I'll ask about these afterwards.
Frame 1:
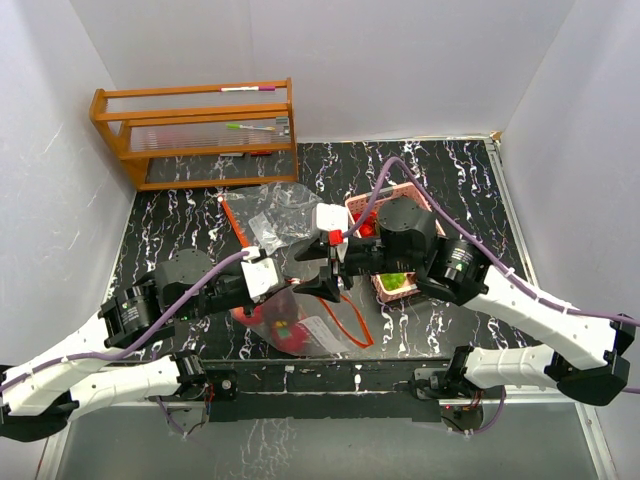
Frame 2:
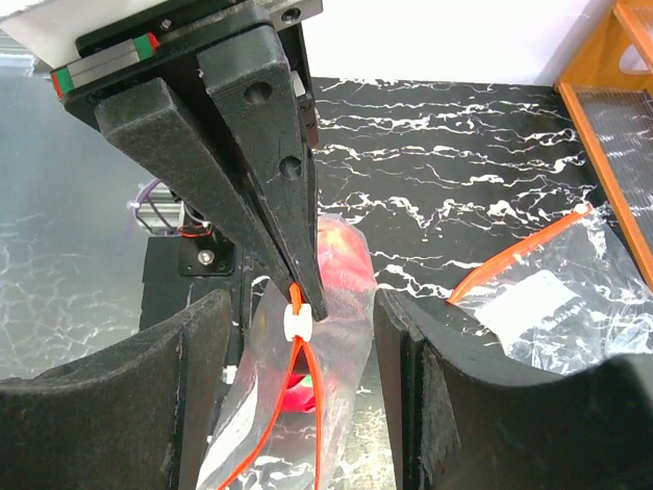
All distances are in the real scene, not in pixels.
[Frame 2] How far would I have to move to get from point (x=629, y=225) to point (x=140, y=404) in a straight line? 68.2 cm
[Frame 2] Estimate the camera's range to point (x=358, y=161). 61.3 cm
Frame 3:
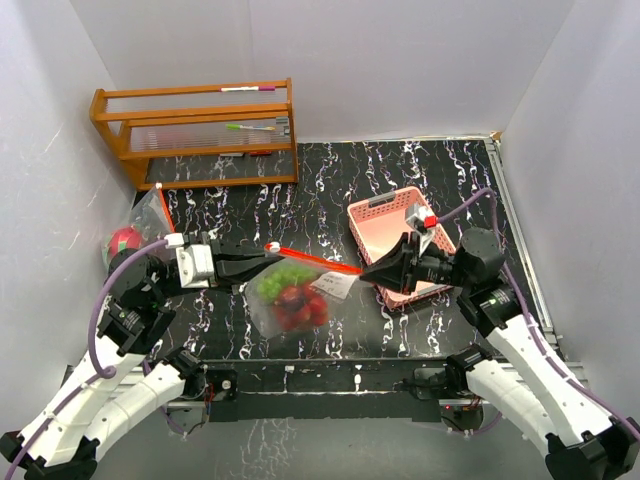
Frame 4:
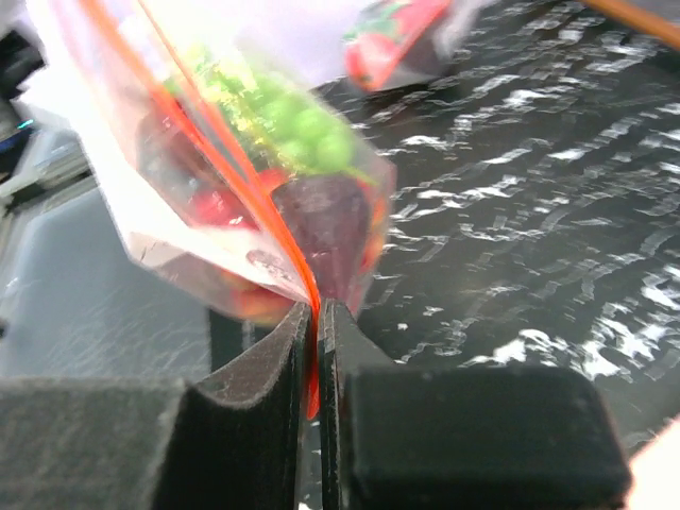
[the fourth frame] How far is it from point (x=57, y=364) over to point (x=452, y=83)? 70.2 cm
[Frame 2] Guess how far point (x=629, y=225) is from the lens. 57.1 cm
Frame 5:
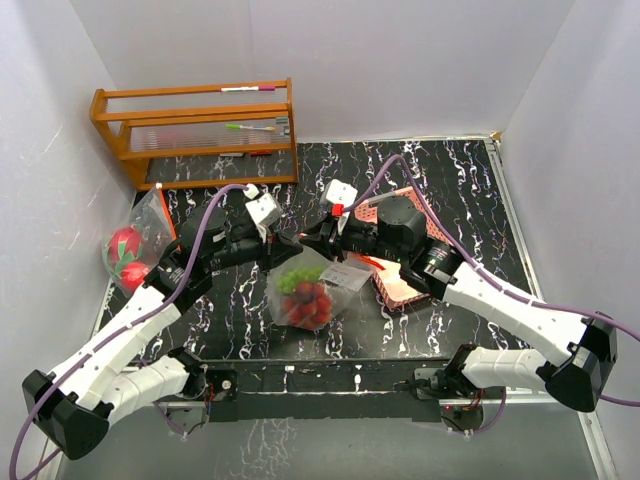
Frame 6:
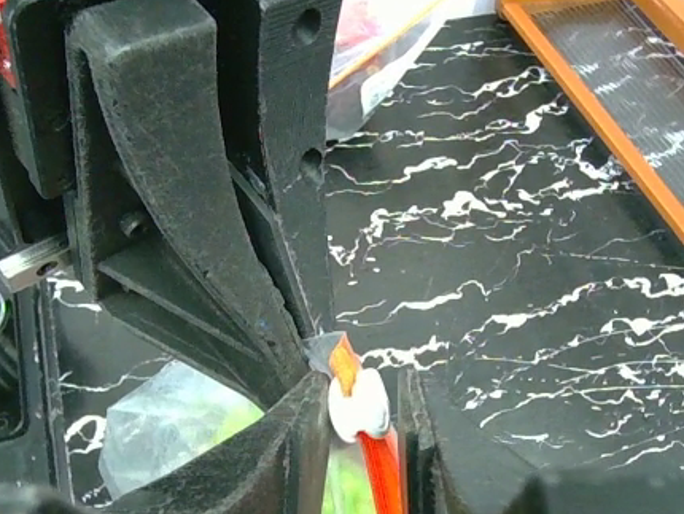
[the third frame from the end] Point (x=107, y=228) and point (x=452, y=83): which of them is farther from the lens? Point (x=107, y=228)
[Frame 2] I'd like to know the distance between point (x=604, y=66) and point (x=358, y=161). 44.4 cm
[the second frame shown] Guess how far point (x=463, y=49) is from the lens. 67.5 cm
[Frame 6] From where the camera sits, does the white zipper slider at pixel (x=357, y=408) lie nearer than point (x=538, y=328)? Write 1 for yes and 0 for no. 1
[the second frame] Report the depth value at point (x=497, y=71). 71.1 cm
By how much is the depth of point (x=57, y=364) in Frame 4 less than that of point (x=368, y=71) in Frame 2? 12.0 cm
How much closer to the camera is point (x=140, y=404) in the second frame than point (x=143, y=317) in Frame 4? 50.6 cm
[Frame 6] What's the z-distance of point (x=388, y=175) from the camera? 58.8 cm
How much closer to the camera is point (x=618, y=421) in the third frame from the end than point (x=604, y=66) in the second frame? 63.6 cm
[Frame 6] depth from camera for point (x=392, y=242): 54.3 cm
